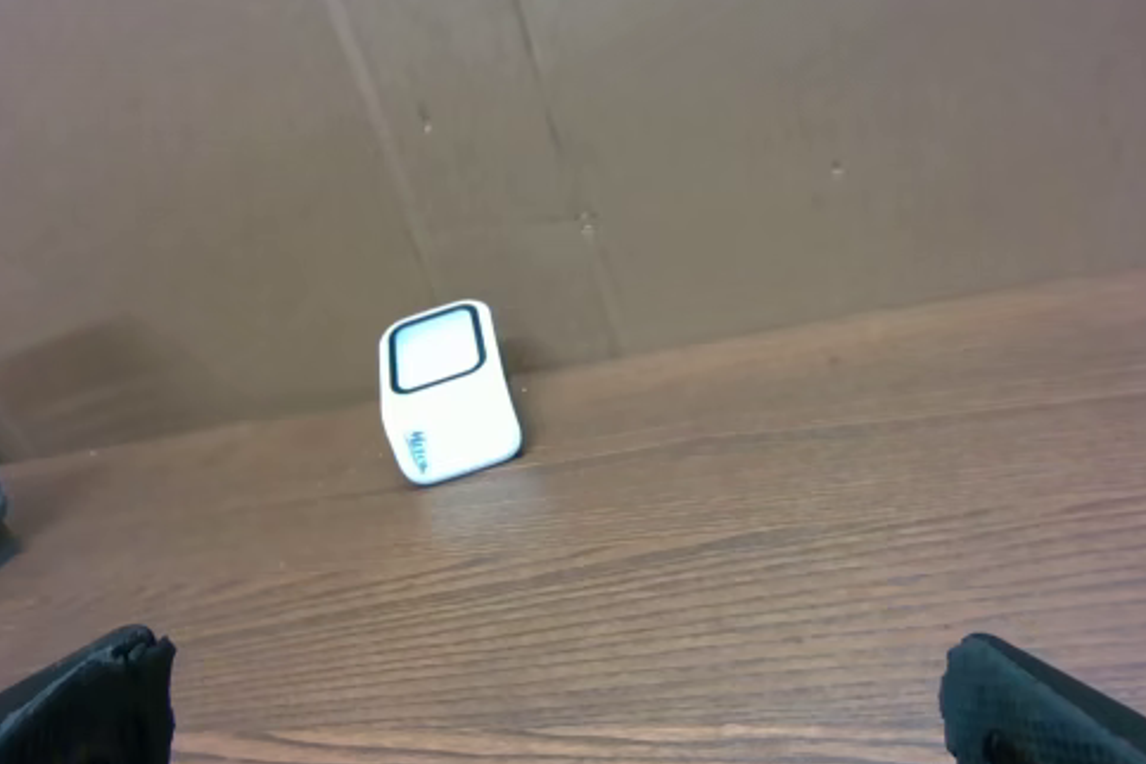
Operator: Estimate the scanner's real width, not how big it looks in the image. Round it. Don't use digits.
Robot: nine centimetres
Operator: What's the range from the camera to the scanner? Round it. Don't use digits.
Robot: fifty-three centimetres
